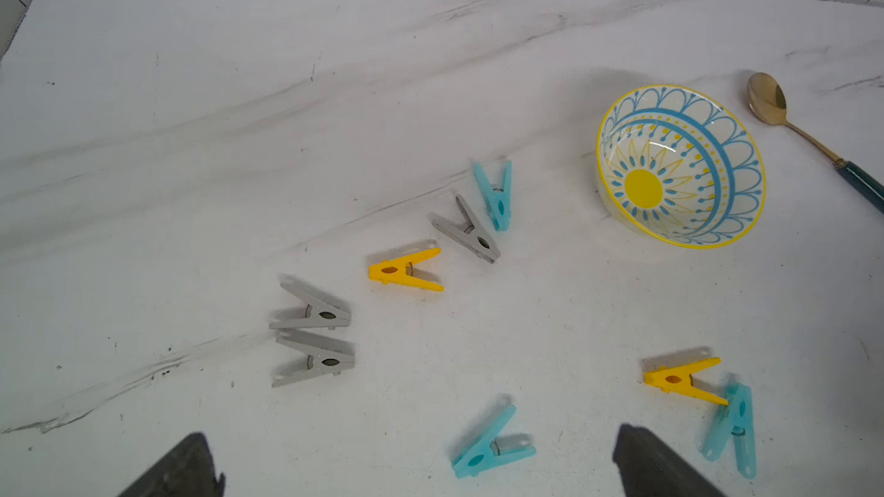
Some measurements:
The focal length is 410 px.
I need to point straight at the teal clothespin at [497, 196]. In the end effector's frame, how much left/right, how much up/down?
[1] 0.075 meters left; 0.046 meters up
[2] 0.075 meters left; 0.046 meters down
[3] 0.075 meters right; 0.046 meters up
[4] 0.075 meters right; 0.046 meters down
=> 4
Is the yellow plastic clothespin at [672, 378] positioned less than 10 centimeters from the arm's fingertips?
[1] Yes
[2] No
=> 2
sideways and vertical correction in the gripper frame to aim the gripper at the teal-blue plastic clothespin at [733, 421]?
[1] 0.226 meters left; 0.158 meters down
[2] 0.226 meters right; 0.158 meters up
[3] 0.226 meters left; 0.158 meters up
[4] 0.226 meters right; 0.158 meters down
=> 4
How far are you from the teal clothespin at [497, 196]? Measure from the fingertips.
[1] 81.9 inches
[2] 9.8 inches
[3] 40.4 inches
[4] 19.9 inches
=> 2
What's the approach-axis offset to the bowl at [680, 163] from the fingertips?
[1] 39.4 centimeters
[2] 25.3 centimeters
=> 2
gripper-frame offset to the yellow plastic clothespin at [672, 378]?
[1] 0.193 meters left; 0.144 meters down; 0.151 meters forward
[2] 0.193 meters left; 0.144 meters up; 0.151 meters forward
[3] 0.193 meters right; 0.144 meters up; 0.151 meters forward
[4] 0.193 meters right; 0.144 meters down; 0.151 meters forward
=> 4
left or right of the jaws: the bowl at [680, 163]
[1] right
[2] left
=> 1
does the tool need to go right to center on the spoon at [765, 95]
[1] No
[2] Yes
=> 2
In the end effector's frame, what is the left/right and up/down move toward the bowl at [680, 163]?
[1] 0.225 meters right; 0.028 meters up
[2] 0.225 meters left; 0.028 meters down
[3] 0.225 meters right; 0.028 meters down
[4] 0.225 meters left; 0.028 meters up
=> 3
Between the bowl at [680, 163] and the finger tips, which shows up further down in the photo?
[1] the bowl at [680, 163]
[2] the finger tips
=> 2
